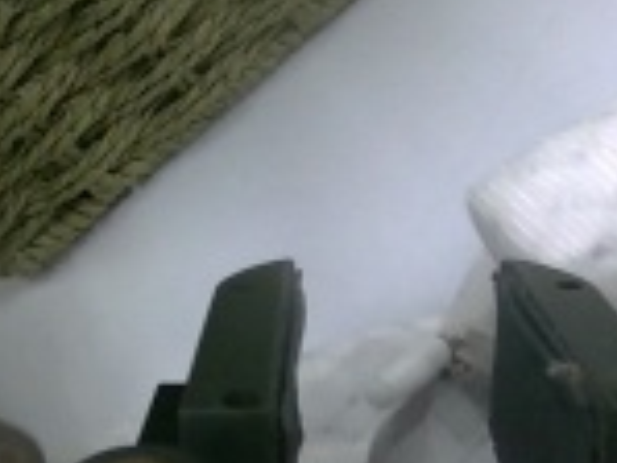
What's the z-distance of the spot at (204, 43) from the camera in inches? approximately 7.4 in
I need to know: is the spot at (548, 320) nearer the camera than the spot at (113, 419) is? yep
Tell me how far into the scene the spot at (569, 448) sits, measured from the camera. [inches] approximately 3.0 in
